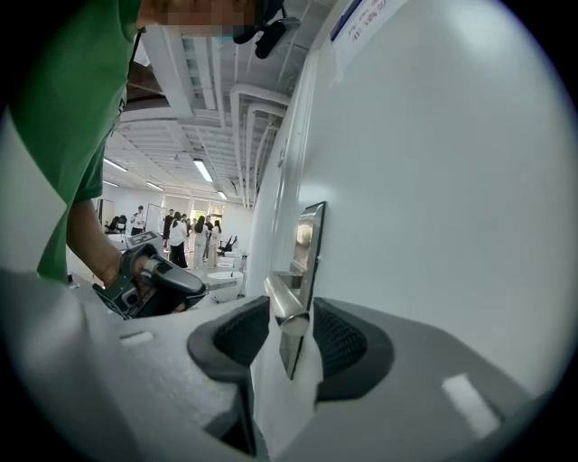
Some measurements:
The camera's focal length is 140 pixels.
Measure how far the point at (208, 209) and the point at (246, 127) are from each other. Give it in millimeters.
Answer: Around 3864 millimeters
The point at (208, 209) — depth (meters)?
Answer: Around 4.371 meters
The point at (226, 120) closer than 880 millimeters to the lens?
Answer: No
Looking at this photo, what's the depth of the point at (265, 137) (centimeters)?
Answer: Around 143.8 centimeters
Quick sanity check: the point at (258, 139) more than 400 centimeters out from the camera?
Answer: No
